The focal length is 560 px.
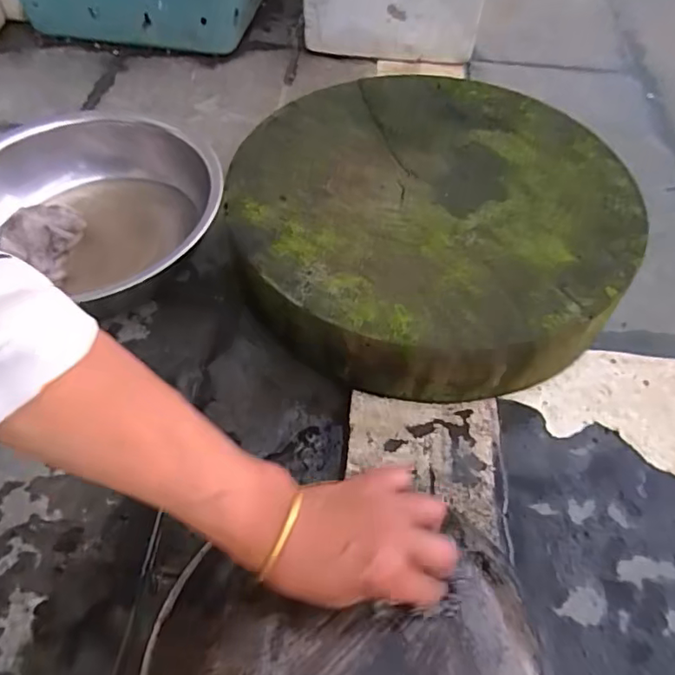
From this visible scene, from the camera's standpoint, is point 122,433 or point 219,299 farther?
point 219,299

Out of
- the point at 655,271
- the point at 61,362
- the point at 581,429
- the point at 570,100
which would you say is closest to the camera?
the point at 61,362

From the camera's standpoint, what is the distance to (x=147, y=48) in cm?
101.7

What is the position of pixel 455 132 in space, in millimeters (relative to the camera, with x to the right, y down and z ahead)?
(151, -264, 727)

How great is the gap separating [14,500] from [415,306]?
414mm

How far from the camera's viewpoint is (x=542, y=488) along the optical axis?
532 millimetres

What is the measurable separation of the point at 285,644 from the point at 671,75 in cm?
119.4

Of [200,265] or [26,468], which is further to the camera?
[200,265]

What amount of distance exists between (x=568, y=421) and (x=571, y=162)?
1.037 feet

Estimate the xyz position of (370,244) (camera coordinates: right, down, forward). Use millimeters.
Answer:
(35, -99, 598)

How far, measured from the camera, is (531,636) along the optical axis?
1.283 ft

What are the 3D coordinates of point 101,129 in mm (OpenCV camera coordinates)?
(-302, -266, 724)

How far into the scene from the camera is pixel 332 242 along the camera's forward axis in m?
0.595

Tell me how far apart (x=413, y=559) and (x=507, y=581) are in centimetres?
11.5

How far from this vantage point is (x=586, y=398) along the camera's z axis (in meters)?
0.590

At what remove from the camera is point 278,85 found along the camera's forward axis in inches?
38.58

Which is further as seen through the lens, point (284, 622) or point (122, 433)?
point (284, 622)

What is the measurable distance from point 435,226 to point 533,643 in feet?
1.327

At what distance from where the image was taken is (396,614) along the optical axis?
0.375 metres

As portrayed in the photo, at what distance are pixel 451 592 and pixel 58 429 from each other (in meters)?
0.272

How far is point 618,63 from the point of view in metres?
1.048

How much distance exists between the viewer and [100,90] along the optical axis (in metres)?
0.955

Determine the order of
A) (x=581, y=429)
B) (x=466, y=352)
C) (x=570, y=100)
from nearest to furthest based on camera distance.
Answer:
(x=466, y=352) < (x=581, y=429) < (x=570, y=100)
